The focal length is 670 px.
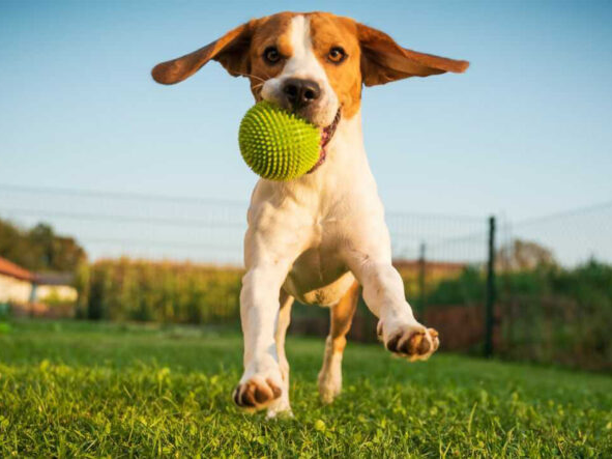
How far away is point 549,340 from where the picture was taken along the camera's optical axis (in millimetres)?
9858

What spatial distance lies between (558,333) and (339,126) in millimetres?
7798

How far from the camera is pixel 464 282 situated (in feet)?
41.1

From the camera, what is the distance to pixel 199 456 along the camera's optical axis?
7.79 feet

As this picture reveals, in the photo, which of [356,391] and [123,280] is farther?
[123,280]

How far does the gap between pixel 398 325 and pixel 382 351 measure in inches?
353

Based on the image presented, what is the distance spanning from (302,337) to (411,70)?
38.8 feet

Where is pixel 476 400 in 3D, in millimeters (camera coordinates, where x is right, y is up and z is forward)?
(1057, -1057, 4129)

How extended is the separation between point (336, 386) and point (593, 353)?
21.1 feet

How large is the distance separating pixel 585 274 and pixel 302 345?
4.61 m

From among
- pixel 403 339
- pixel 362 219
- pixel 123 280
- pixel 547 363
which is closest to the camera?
pixel 403 339

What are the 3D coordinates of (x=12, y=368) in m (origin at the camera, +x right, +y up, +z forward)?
(-2.07, -0.98, 4.69)

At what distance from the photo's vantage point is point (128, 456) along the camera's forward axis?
2.48m

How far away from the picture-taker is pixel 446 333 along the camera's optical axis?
12.3m

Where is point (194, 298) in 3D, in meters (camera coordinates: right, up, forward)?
(-2.63, -1.63, 15.66)

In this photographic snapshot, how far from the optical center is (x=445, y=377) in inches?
257

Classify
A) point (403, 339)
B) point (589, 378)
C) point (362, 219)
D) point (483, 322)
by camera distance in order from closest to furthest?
point (403, 339) < point (362, 219) < point (589, 378) < point (483, 322)

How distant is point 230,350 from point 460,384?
3.89 metres

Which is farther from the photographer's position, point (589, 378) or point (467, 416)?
point (589, 378)

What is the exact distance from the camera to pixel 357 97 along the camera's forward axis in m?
3.19

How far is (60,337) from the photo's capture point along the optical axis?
33.5 ft

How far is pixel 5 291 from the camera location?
49.4 feet

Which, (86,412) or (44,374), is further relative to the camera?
(44,374)
